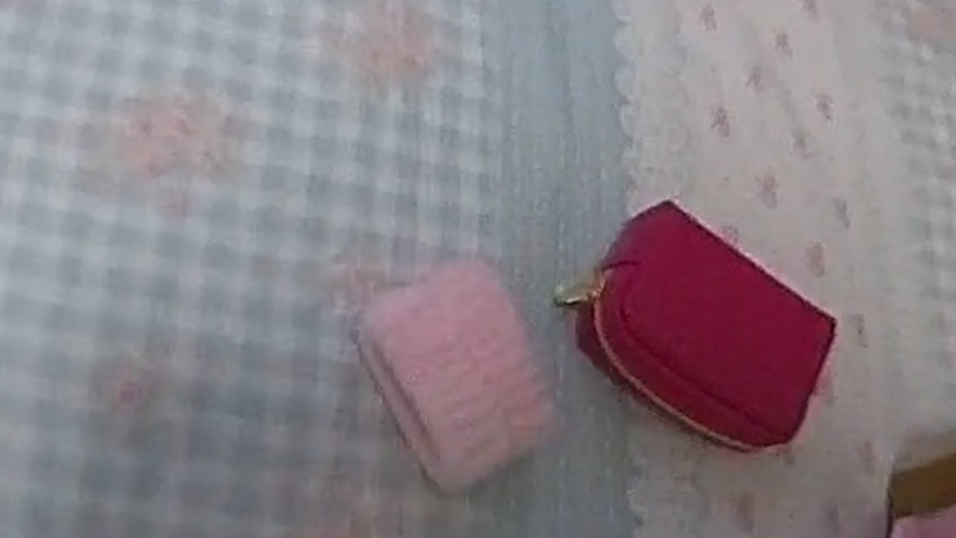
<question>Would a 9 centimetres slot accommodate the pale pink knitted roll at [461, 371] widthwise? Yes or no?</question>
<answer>Yes</answer>
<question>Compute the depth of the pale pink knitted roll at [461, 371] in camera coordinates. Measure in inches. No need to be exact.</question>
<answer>15</answer>
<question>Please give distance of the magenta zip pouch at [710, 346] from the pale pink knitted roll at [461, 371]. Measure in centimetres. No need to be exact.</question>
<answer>11</answer>
